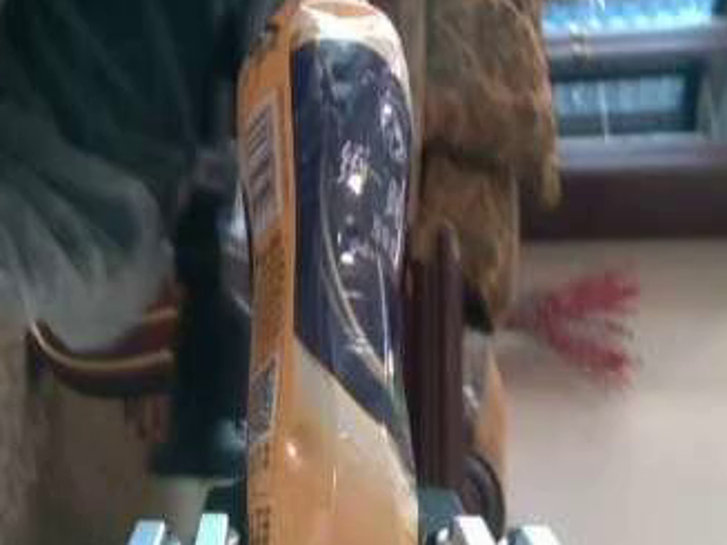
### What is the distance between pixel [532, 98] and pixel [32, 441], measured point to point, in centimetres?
115.0 cm

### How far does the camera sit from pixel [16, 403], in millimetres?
775 mm

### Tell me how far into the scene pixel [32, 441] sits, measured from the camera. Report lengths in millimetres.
808 mm

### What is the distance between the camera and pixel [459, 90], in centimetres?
149.9 cm

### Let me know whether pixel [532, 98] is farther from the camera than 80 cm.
yep

